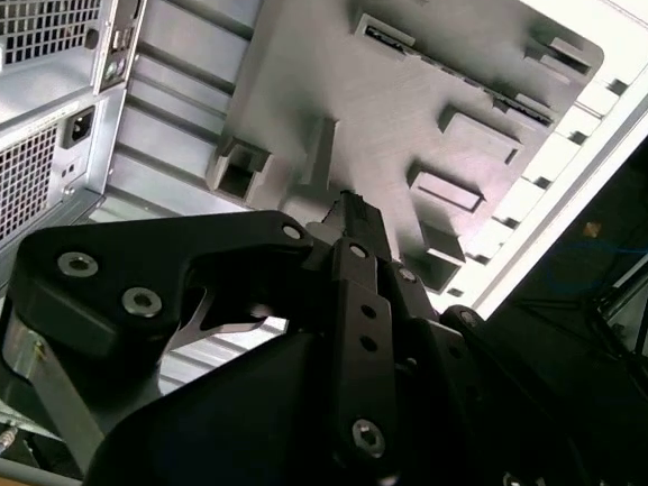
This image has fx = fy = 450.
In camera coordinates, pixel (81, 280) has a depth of 7.4 cm.
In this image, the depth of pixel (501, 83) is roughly 30.3 cm.
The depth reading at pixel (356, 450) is 6.3 cm.
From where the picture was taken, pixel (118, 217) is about 37.9 cm away.
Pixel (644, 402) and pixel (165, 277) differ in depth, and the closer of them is pixel (165, 277).
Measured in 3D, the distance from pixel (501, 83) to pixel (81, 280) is 30.3 cm.
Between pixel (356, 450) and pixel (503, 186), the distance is 31.7 cm.
